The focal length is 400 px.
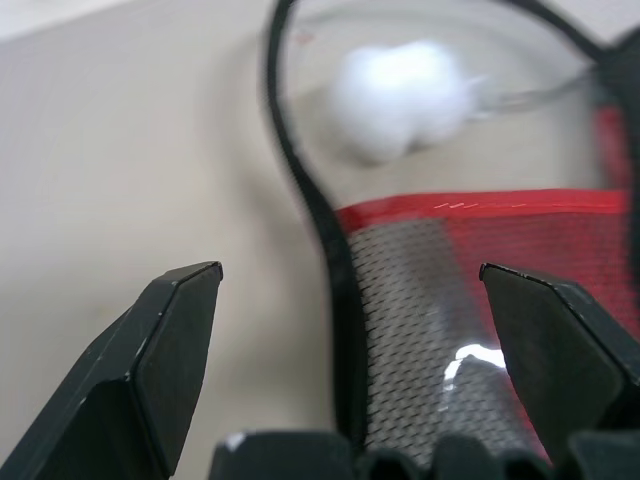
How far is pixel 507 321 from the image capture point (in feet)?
0.297

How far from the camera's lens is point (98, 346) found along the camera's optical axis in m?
0.064

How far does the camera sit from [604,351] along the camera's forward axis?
0.205 ft

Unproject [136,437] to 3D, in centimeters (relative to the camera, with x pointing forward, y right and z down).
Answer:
(6.2, -2.9, 3.1)

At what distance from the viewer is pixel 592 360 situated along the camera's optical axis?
0.210 feet

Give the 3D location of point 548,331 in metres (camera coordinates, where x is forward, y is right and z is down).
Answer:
(0.075, 0.044, 0.017)

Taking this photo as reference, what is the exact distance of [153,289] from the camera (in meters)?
0.075

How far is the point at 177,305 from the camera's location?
7.3 centimetres

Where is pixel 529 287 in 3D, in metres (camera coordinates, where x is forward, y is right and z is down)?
(0.081, 0.044, 0.009)

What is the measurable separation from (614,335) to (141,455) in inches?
3.18

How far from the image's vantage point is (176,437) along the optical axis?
0.237ft

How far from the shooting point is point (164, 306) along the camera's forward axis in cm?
7.1

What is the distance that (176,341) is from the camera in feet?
0.235
